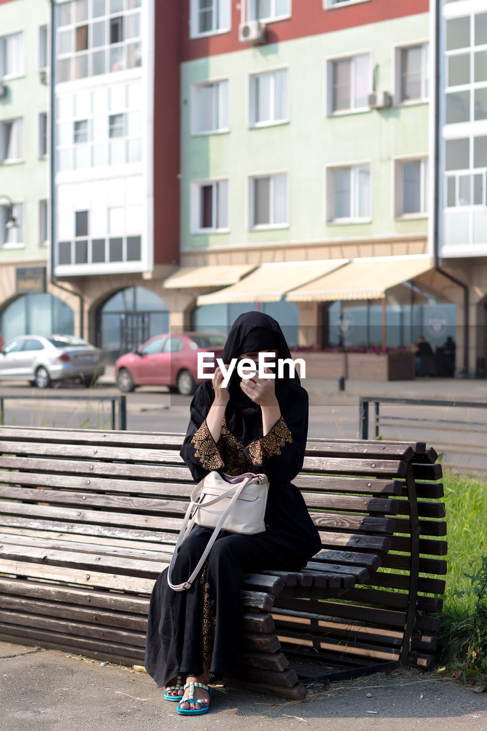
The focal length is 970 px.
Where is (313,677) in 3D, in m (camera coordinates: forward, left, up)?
(4.15, -0.30, -1.34)

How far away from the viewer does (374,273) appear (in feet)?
90.7

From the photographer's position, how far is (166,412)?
811 inches

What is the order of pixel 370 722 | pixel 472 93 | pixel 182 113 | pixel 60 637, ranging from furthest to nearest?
pixel 182 113 → pixel 472 93 → pixel 60 637 → pixel 370 722

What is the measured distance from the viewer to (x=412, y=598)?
4.38 metres

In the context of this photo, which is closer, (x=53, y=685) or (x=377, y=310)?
(x=53, y=685)

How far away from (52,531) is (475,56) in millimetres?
24703

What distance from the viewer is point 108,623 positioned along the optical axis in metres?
4.39

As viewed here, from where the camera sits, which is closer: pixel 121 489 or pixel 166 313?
pixel 121 489

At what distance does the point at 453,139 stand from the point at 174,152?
10068 mm

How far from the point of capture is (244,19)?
31.3 metres

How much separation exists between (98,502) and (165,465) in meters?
0.43

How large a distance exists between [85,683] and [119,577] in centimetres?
49

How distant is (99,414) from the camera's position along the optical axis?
1113cm

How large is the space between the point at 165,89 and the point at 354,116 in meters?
7.15

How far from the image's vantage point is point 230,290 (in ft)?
99.0

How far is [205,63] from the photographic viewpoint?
32406 mm

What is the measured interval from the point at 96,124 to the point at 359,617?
31729 mm

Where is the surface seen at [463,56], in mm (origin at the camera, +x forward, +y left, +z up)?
(26953, -6155, 8635)

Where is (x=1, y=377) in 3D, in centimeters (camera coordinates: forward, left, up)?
(2938, 735, -36)

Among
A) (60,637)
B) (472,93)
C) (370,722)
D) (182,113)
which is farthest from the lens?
(182,113)

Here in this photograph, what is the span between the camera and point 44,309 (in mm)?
37812
